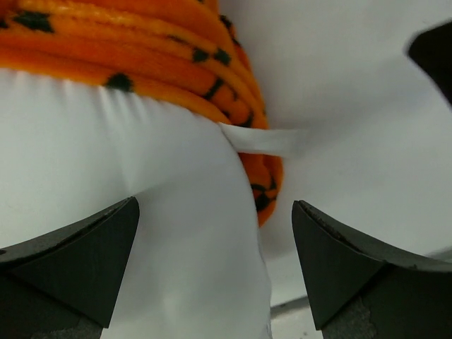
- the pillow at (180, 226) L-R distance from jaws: 0.02 m to the left
